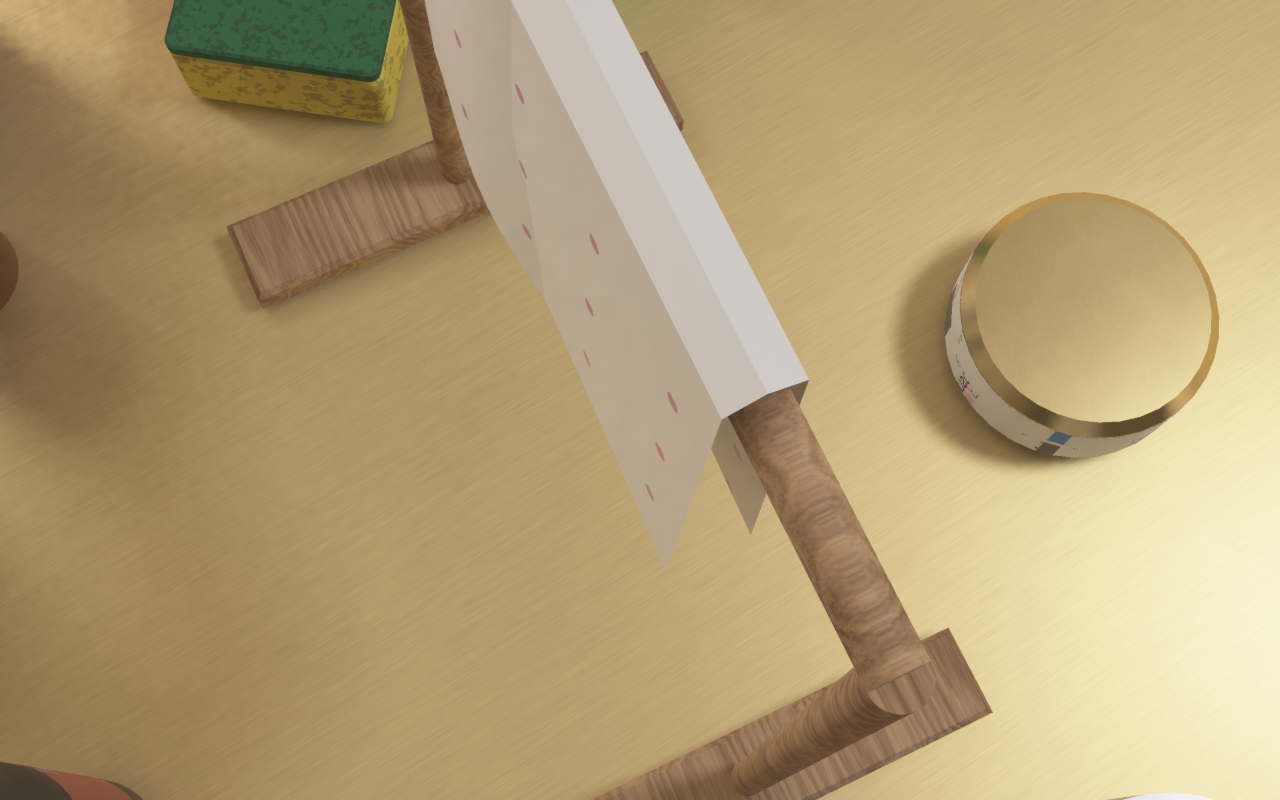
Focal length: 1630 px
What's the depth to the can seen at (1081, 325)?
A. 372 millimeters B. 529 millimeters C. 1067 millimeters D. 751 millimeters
B
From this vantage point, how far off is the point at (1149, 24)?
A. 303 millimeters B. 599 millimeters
B
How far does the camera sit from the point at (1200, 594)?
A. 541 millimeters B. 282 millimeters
A
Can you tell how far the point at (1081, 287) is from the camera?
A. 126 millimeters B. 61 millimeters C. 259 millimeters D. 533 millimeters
D
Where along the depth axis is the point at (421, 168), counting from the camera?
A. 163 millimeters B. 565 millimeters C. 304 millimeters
B
